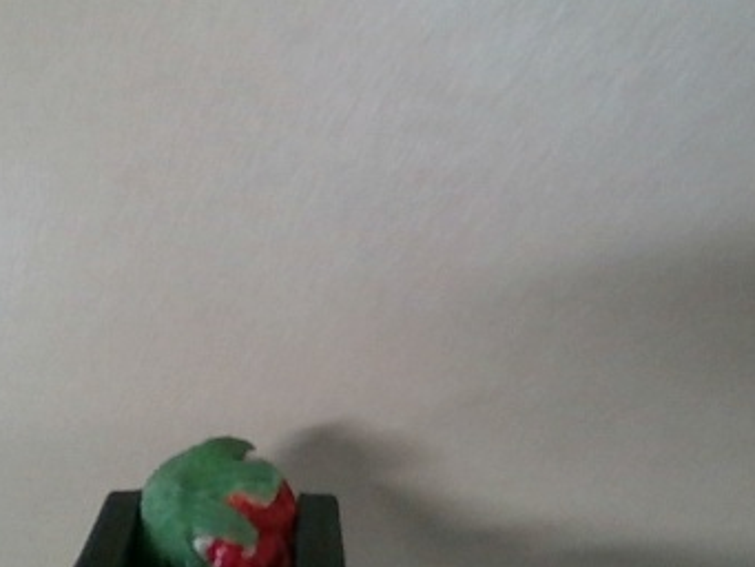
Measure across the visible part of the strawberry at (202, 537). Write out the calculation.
Physical size: about 2.5 cm
Edge pixels: (141, 535), (292, 540)
Size in the image = sqrt((292 - 141)^2 + (540 - 535)^2) = 151 px
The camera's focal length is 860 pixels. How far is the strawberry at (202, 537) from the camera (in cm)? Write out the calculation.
Depth = focal length * physical size / size in the image = 860 * 2.5 / 151 = 14.2 cm
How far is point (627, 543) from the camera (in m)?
0.145
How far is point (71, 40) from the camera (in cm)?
18.9
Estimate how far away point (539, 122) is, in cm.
14.5
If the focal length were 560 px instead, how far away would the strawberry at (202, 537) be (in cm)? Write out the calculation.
Depth = focal length * physical size / size in the image = 560 * 2.5 / 151 = 9.3 cm
